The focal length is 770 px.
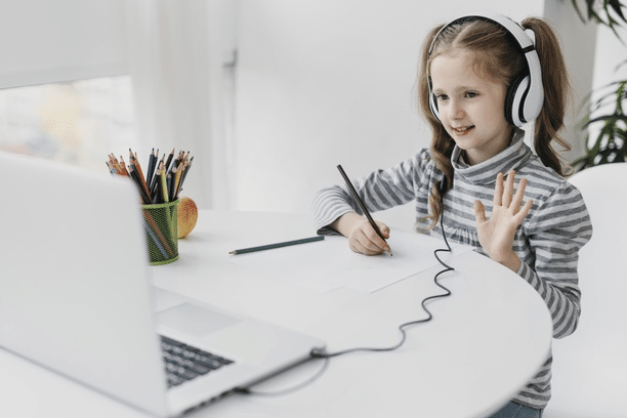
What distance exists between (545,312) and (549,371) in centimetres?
34

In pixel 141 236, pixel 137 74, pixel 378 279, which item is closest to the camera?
pixel 141 236

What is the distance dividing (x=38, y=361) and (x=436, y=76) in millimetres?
883

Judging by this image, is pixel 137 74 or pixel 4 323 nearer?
pixel 4 323

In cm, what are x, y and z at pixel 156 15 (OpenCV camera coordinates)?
(-44, -54, 217)

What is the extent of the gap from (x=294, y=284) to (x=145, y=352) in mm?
428

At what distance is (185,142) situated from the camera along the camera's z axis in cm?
233

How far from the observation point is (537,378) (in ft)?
4.16

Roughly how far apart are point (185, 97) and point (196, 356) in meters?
1.57

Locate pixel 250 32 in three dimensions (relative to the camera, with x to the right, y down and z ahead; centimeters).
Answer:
(-22, -62, 271)

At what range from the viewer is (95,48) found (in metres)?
2.15

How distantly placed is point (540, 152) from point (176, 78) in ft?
3.86

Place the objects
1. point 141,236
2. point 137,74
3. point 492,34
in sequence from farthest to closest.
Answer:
point 137,74 > point 492,34 > point 141,236

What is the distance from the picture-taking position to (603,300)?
1.41 meters

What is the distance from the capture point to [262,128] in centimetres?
279

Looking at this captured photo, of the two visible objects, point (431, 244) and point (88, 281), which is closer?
point (88, 281)

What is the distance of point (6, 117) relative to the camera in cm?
218

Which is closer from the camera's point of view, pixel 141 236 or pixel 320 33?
pixel 141 236

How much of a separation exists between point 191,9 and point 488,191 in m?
1.20

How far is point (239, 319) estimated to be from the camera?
0.95 m

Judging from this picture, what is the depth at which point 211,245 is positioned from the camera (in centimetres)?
131

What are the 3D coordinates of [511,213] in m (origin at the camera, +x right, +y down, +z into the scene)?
(0.31, 0.01, 1.21)

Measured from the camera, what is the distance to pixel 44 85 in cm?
211
